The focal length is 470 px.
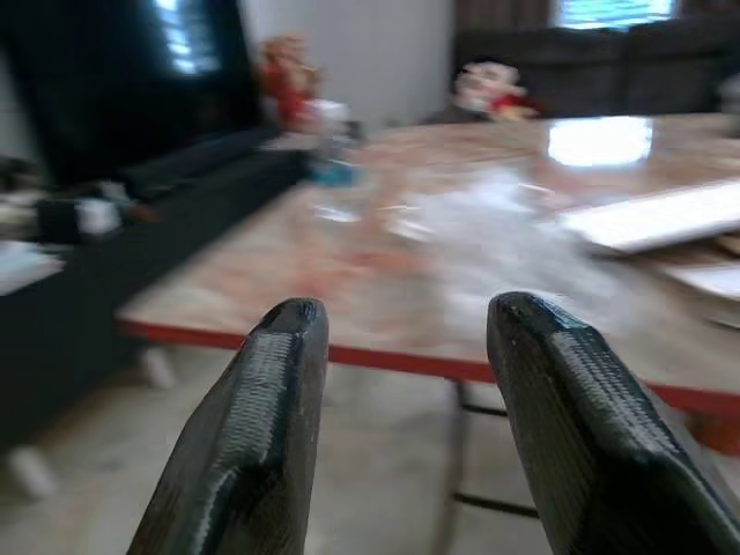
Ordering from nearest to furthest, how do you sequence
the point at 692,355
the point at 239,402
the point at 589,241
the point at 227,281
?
the point at 239,402
the point at 692,355
the point at 589,241
the point at 227,281

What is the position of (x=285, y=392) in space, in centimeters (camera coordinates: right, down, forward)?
(-1.2, 1.6, 6.3)

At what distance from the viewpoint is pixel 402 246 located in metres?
0.48

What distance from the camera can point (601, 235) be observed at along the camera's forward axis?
14.43 inches

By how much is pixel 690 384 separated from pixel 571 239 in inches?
5.55

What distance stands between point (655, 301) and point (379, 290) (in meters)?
0.21

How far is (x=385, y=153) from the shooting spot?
89.2 centimetres

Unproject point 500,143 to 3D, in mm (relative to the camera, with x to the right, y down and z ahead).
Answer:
(236, -246, 876)

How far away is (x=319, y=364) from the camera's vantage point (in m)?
0.09

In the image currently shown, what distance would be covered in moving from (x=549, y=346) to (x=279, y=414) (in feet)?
0.14

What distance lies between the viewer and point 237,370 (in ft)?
0.22

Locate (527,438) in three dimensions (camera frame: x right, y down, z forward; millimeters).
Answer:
(27, 28, 81)

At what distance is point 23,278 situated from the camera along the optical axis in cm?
86.6

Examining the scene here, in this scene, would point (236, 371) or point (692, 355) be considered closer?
point (236, 371)

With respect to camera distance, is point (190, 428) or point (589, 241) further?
point (589, 241)

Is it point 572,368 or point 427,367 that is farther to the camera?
point 427,367

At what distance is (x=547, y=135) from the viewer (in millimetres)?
891

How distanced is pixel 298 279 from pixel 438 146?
55.3 cm

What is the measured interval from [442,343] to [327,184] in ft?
1.01

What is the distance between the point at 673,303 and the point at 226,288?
0.38 metres

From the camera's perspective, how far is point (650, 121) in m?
0.92

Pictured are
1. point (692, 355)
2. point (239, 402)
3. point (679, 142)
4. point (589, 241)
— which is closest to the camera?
point (239, 402)

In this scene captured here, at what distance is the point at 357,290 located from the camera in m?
0.41
